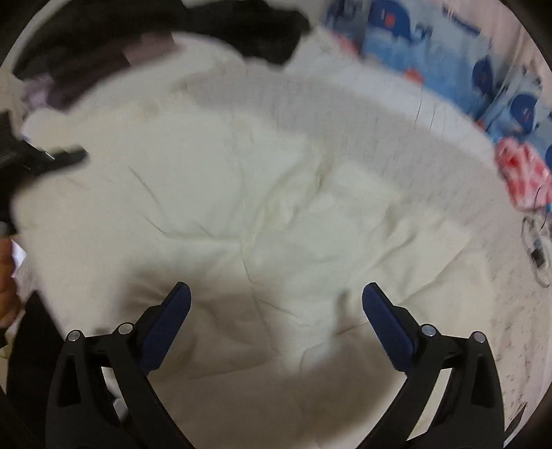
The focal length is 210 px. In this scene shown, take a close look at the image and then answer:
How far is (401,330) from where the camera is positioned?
0.062 meters

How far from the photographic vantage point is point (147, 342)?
6.1 cm

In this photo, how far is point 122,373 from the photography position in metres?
0.039

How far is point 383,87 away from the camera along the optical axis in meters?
0.461

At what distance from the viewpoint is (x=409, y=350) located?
5.2 cm

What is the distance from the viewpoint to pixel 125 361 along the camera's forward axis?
45mm

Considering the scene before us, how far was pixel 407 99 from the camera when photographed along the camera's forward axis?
17.63 inches
